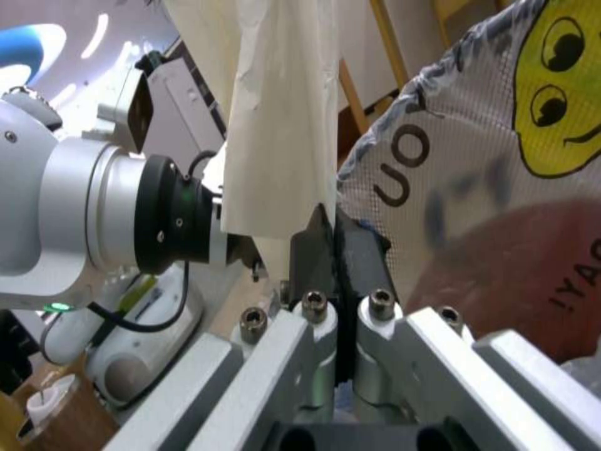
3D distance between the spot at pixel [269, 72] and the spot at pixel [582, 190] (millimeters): 212
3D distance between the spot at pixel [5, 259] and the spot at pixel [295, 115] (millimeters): 200
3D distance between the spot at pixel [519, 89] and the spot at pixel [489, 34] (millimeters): 34
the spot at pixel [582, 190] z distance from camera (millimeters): 198
